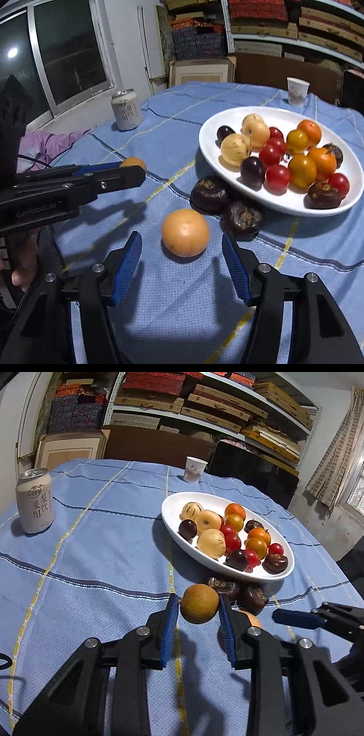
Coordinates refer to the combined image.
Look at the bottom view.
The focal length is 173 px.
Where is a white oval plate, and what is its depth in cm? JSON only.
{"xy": [172, 503], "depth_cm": 30.3}
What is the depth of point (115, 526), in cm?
24.9
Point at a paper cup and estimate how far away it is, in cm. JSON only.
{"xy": [195, 469], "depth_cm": 51.5}
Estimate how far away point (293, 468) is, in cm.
152.2
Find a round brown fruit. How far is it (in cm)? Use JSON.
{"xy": [199, 608], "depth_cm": 11.2}
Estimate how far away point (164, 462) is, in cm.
121.3
